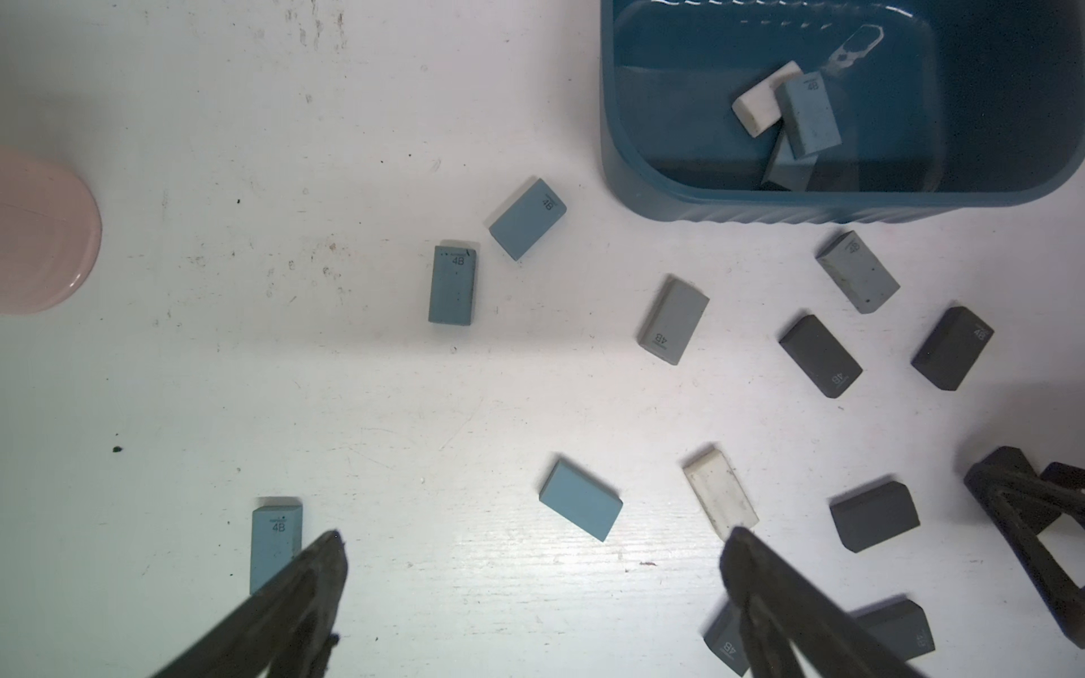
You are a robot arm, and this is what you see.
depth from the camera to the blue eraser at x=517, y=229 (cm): 23.4
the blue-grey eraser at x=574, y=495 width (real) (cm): 2.7
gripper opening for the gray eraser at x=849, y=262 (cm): 2.9
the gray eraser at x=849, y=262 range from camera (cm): 23.7
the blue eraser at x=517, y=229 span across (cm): 2.5
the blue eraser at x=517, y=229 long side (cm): 4.5
